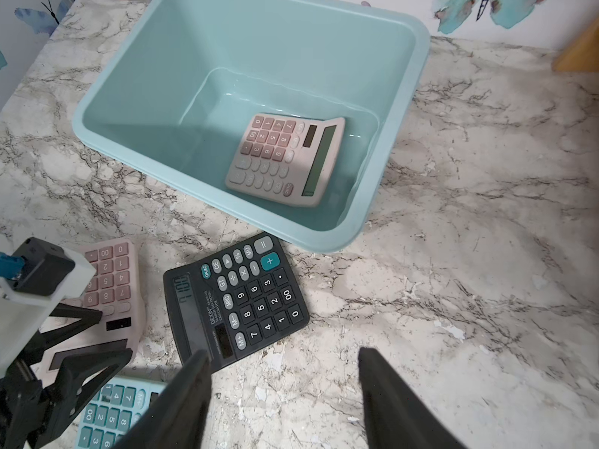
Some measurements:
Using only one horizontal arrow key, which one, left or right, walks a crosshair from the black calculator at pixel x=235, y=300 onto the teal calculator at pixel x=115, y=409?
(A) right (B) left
B

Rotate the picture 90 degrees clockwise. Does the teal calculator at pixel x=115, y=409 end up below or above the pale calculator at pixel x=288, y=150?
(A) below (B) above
B

